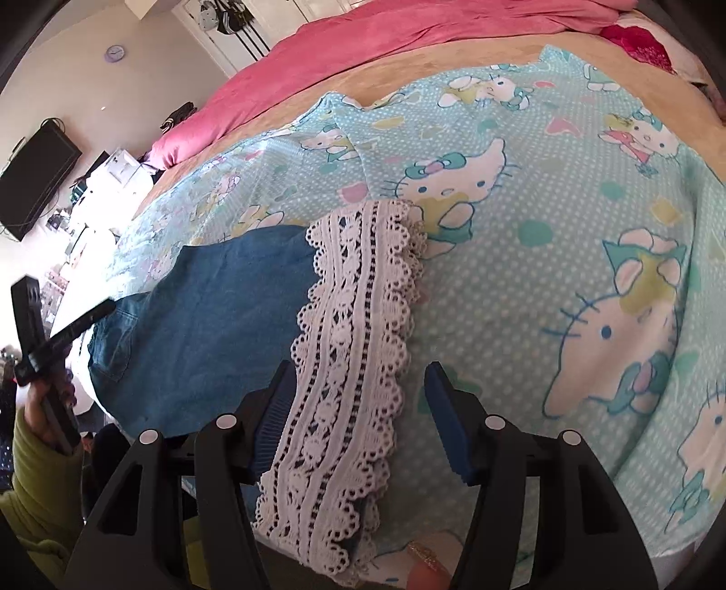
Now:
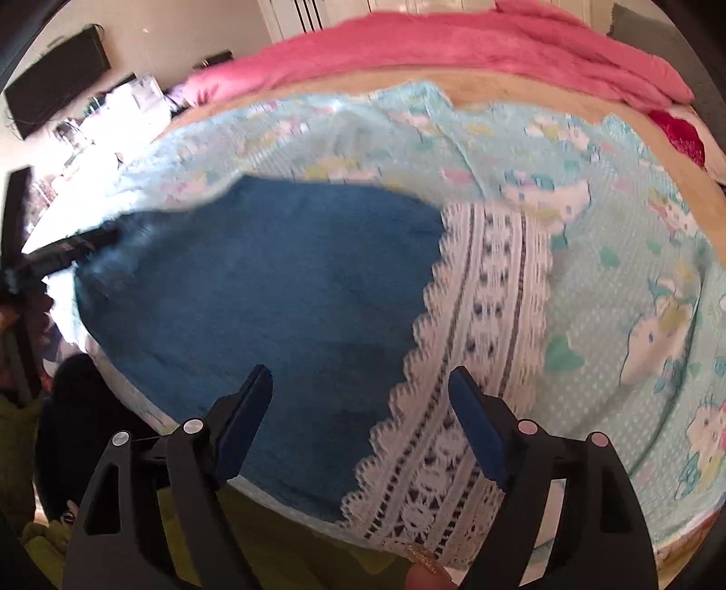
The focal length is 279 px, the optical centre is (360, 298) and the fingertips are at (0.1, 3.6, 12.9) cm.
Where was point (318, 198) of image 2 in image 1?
[232, 254]
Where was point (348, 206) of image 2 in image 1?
[248, 255]
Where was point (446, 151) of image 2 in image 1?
[349, 165]
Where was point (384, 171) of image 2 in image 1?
[287, 212]
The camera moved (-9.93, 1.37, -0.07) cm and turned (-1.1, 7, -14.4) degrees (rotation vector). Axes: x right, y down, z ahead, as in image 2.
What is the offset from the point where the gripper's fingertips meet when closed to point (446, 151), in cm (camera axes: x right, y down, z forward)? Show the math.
Same point in image 1: (349, 165)
Lens distortion: too large to triangulate
Estimated depth ≈ 25.6 cm
Right of the camera ≈ 9.1 cm
Down from the camera ≈ -15.6 cm
From the fingertips = (right, down, depth) - fingertips = (9.1, -15.6, 25.6) - (0.1, 3.6, 12.9) = (9.0, -19.2, 12.7) cm
Between the fingers? no
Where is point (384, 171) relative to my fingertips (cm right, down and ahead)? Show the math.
Same point in image 1: (287, 212)
Lens distortion: small
Corrected for the turn = (287, 212) rotated by (1.1, -7, 14.4) degrees = (275, 182)
Shift in x = 275 - 384 = -109 px
Pixels from centre = 275 - 360 = -85 px
Depth = (focal length * move right - pixels from centre * move ahead) / shift = (279 * (-9.93) - (-85) * (-0.07)) / (-109) = (-2770.47 - 5.95) / (-109) = -2776.42 / (-109) = 25.5 cm
Right of the camera ≈ 2.4 cm
Down from the camera ≈ -12.6 cm
From the fingertips = (right, down, depth) - fingertips = (2.4, -12.6, 25.5) - (0.1, 3.6, 12.9) = (2.3, -16.2, 12.6) cm
Between the fingers? no
